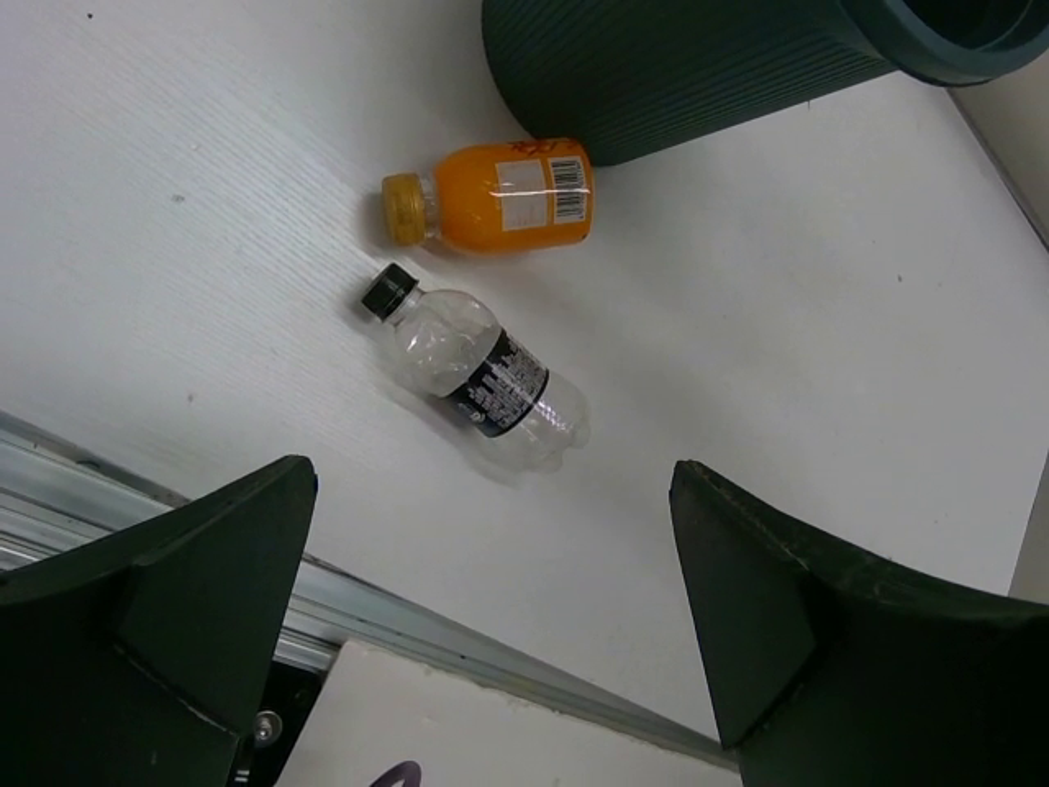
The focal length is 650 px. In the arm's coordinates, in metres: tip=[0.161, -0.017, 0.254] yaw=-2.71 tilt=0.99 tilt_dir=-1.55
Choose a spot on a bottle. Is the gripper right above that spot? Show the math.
Bottle: at (461, 356)
Where the gripper would land: (279, 426)
Error right in the picture ≈ 0.087 m
Error up in the picture ≈ 0.038 m
Picture right, in the arm's axes = (cos(yaw), sin(yaw)) = (cos(-2.71), sin(-2.71)) = (-0.908, -0.418)
Picture up, in the arm's axes = (-sin(yaw), cos(yaw)) = (0.418, -0.908)
Move = error right · picture right + error up · picture up = 0.087 · (-0.908, -0.418) + 0.038 · (0.418, -0.908) = (-0.063, -0.071) m
New position = tip + move = (0.161, -0.017) + (-0.063, -0.071) = (0.098, -0.088) m
Distance to move = √((-0.063)² + (-0.071)²) = 0.095 m
Lined up (within 0.02 m)? 0.095 ≥ 0.02, so no
